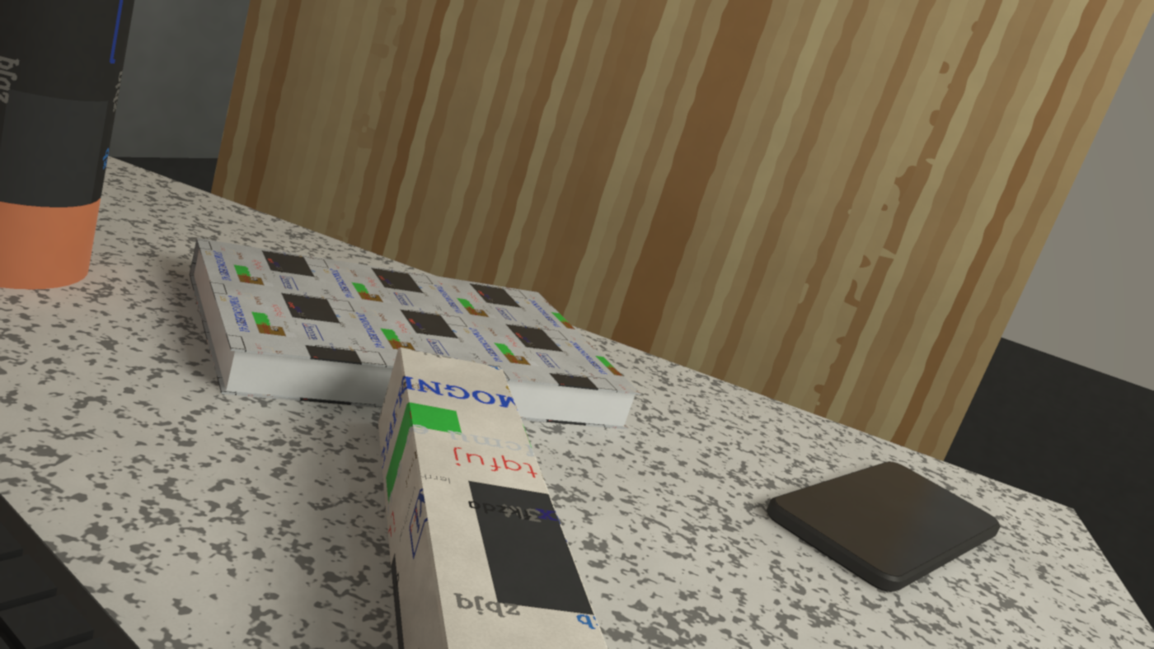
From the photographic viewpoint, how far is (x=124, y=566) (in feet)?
0.987

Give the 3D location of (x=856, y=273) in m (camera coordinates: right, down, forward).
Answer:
(0.262, -0.048, 0.943)

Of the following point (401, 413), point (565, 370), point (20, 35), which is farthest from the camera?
point (565, 370)

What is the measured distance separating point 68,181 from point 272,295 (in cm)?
10.2

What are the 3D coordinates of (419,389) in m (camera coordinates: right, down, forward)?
(-0.062, 0.026, 0.393)

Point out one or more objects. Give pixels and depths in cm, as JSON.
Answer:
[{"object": "book", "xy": [377, 311], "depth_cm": 50.9}]

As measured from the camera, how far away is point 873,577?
43.9 cm

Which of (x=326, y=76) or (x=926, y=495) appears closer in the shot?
(x=926, y=495)

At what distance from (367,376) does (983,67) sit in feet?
2.200

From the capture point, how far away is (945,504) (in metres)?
0.539

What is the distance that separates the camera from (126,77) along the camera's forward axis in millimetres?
2979

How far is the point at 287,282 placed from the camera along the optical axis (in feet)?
1.669

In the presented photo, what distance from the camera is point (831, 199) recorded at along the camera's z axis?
3.055ft

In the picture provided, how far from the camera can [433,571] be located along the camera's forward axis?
282 millimetres

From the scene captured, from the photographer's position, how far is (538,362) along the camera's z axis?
1.678 ft

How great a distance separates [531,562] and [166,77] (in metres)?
3.183

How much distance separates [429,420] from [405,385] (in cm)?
3.0
